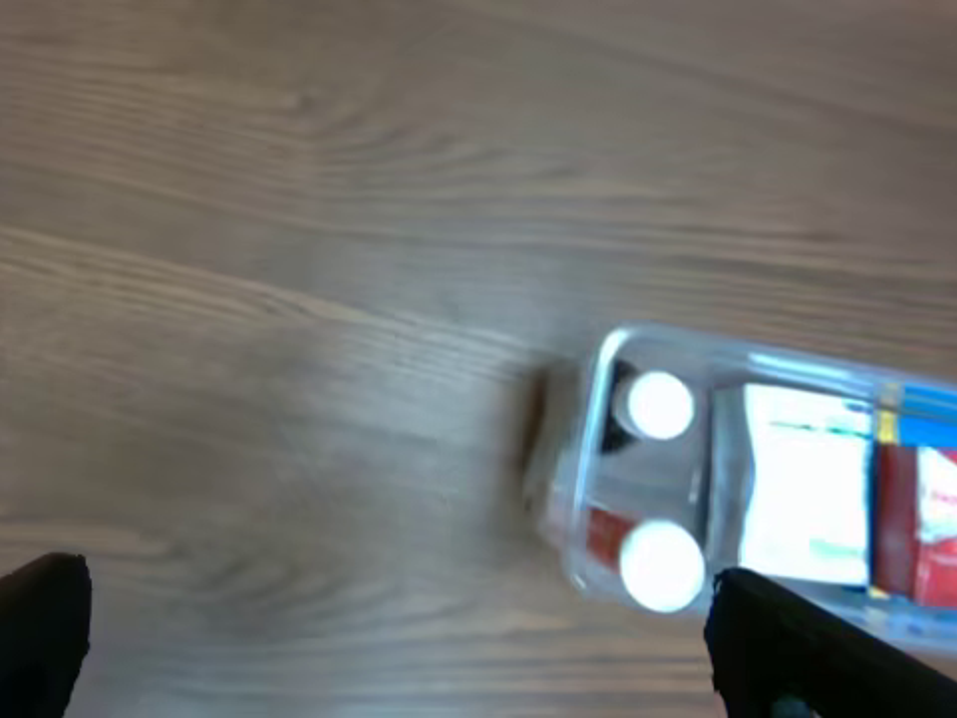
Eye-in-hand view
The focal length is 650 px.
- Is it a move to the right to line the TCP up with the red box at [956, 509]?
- yes
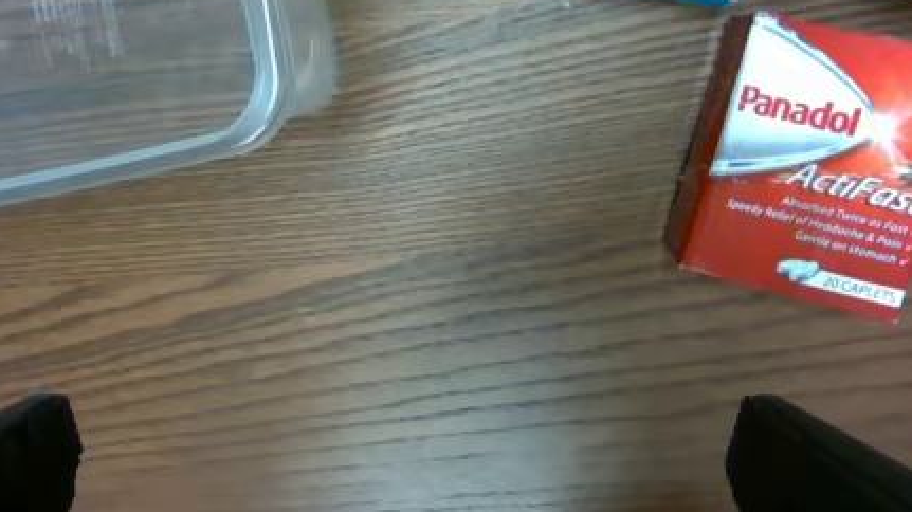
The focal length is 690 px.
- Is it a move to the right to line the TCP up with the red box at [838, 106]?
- yes
